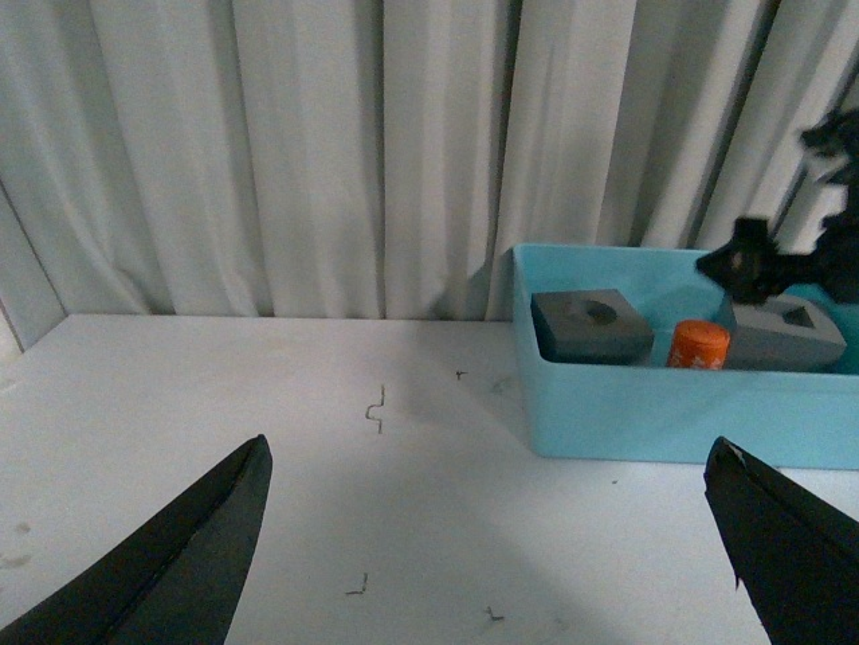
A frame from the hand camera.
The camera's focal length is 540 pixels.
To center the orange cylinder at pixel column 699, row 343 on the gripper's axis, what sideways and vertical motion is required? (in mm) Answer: right by 220 and down by 165
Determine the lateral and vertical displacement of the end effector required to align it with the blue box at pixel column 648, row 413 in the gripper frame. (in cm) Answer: right by 16.5 and down by 19.9
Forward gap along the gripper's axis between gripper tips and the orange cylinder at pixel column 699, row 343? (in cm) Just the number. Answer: 30.5
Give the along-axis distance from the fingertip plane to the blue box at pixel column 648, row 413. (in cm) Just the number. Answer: 25.5
